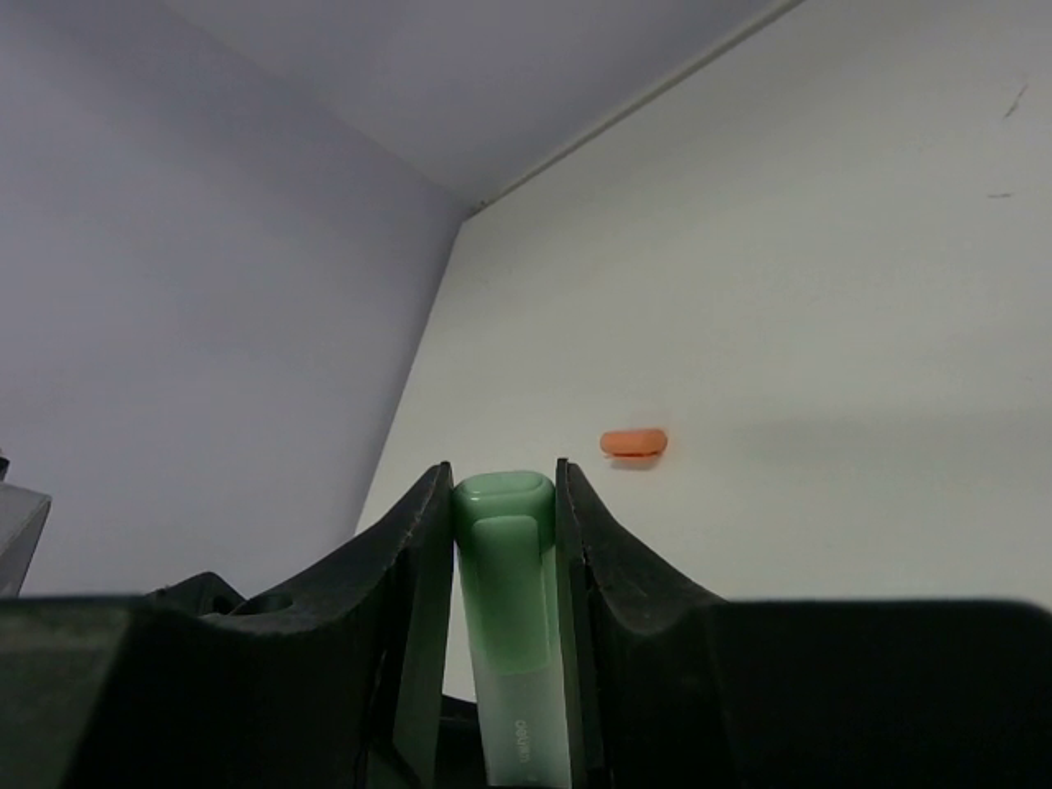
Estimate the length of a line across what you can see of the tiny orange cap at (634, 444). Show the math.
Physical size ≈ 4.4 cm
Edges: (600, 447), (667, 442)
Size in pixels = √((667 − 600)² + (447 − 442)²) = 67 px
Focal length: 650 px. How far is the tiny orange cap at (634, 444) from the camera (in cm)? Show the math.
Distance = focal length × physical size / size in pixels = 650 × 4.4 / 67 = 42.7 cm
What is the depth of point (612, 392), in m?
0.47
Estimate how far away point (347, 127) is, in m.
0.82
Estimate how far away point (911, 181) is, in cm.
33.6
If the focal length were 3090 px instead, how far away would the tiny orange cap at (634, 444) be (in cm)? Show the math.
Distance = focal length × physical size / size in pixels = 3090 × 4.4 / 67 = 202.9 cm
